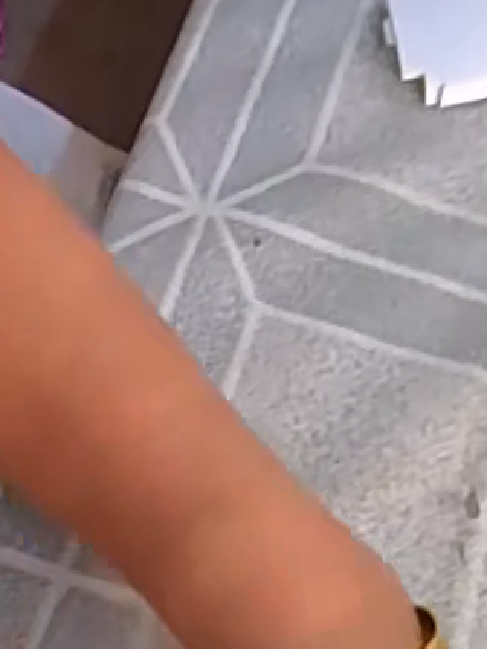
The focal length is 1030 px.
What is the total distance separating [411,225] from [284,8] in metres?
0.10

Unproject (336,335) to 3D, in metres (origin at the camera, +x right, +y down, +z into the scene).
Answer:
(0.031, 0.004, 0.341)

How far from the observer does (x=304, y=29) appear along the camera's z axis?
0.40m

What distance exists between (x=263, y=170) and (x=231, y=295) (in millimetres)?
51

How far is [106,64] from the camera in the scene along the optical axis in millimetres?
1223

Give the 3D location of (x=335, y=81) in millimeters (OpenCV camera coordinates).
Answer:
(34, -89, 383)

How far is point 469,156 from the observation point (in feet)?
1.22

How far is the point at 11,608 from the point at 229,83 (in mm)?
202

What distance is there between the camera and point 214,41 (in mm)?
389

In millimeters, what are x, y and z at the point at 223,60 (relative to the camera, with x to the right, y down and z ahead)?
(-8, -98, 386)

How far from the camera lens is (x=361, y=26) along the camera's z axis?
15.49 inches

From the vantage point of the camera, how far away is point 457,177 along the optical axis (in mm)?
368

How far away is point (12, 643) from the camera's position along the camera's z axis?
29.0 cm

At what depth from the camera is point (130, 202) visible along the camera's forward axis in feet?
1.19

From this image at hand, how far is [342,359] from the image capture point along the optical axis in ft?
1.11

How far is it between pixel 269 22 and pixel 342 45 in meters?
0.03
